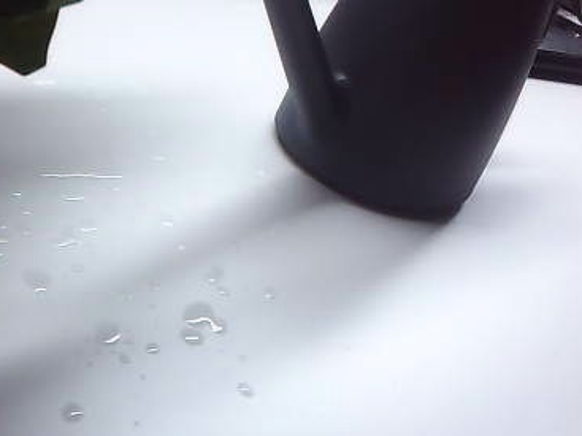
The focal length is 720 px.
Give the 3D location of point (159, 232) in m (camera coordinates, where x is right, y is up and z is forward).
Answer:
(-0.065, -0.007, 0.349)

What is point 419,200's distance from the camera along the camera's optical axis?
1.440 ft

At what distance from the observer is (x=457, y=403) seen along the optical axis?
332 mm

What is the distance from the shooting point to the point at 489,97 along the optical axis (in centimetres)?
41.6

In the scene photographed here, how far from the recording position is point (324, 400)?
0.303 m

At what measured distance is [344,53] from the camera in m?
0.418

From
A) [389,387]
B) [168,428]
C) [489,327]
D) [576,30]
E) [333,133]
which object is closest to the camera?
[168,428]

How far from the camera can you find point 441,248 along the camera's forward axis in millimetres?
436

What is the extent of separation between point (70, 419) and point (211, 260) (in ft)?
0.387

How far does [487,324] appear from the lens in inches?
15.38

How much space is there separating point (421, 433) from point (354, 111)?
188 millimetres

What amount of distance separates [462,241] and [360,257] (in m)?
0.085

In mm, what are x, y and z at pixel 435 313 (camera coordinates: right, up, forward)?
(74, -49, 381)

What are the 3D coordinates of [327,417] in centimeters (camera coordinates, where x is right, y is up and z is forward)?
(1.5, -8.2, 29.5)

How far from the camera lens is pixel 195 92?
481 mm

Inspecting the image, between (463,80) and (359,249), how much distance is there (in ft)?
0.354

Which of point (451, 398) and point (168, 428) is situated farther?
point (451, 398)

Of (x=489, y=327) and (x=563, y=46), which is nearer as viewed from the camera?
(x=489, y=327)

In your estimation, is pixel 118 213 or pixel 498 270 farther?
pixel 498 270

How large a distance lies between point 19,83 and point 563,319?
1.115 feet

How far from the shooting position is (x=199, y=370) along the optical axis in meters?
0.289

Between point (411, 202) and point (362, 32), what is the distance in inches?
4.07

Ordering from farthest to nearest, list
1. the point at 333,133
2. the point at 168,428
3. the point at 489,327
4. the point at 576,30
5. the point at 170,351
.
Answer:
1. the point at 576,30
2. the point at 333,133
3. the point at 489,327
4. the point at 170,351
5. the point at 168,428
